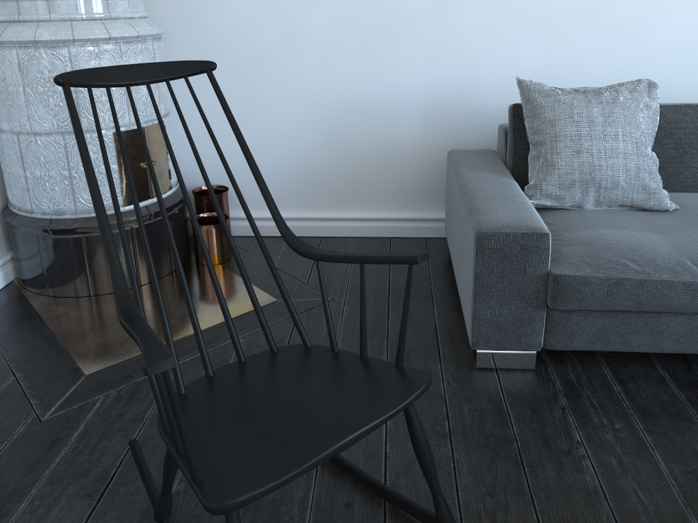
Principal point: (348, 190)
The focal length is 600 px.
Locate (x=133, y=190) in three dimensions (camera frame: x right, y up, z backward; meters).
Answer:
(-0.49, 0.00, -1.37)

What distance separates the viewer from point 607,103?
220cm

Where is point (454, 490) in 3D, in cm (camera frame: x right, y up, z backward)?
(26, -73, -145)

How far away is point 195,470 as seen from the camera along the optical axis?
984 millimetres

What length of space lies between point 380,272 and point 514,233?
0.96 meters

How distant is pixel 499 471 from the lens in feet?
4.95

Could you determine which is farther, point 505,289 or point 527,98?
point 527,98

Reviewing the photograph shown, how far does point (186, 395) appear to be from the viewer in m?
1.30

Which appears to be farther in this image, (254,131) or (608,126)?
(254,131)

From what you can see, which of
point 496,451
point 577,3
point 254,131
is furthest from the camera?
point 254,131

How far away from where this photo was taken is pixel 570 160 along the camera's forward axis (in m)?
2.14

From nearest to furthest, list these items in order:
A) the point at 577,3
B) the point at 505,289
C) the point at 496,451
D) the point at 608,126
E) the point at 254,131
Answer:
1. the point at 496,451
2. the point at 505,289
3. the point at 608,126
4. the point at 577,3
5. the point at 254,131

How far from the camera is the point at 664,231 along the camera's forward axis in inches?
78.8

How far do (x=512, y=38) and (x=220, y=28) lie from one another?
134cm

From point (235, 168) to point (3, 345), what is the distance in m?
1.27

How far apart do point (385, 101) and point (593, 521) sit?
192cm

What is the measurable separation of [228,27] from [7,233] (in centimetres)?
133

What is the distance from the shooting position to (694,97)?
2722 mm

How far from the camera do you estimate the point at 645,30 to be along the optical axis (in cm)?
265

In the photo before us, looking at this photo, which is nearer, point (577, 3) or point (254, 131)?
point (577, 3)

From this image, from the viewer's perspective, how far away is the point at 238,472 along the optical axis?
1.01 metres

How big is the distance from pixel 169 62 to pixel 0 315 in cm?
148

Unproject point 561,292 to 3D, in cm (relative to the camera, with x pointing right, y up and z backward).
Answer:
(63, -30, -178)
